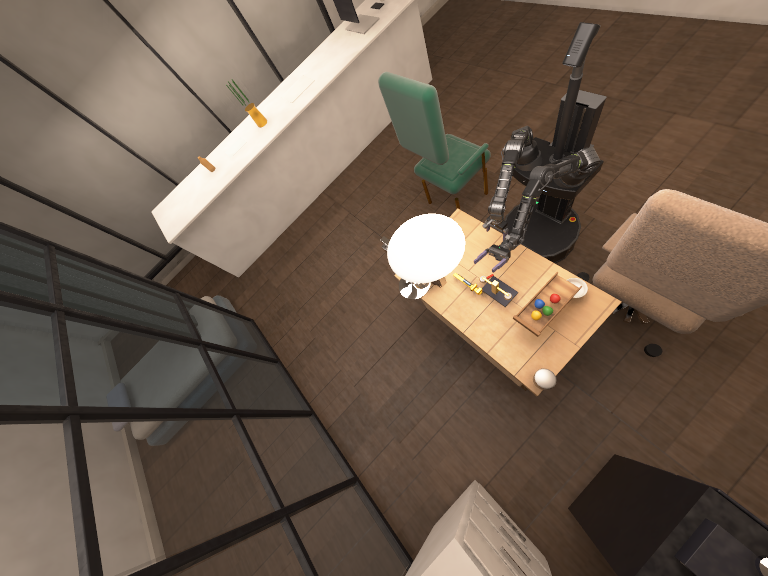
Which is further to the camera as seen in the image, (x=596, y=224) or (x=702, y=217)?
(x=596, y=224)

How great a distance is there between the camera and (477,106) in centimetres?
356.5

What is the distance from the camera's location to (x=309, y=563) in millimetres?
1440

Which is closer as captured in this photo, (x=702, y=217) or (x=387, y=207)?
(x=702, y=217)

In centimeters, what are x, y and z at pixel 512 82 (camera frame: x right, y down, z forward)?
(155.4, -248.5, 351.8)

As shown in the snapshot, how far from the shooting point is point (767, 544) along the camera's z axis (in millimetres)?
985

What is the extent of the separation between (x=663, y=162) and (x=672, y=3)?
199.1 cm

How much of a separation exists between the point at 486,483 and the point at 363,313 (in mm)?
1757

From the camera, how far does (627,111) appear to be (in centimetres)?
286.3

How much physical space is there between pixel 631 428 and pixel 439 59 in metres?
4.828

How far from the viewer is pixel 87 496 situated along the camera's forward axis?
3.294 feet

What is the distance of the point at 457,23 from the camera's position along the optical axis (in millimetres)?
4326

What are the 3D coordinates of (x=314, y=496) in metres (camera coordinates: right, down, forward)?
(-0.437, 1.311, 1.828)

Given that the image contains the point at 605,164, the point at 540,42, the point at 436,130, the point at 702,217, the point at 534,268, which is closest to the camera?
the point at 702,217

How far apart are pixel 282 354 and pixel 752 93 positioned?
498.0 cm

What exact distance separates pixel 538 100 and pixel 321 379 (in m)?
3.863

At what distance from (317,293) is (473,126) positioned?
2.703 m

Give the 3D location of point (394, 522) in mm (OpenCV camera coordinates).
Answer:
(81, 1805, 2239)

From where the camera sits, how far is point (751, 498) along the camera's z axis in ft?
5.534

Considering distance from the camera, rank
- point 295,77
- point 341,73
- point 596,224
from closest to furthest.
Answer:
point 596,224 → point 341,73 → point 295,77

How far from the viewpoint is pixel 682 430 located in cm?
189.0

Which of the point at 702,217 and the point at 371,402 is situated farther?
the point at 371,402

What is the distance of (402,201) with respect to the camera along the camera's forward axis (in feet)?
11.172
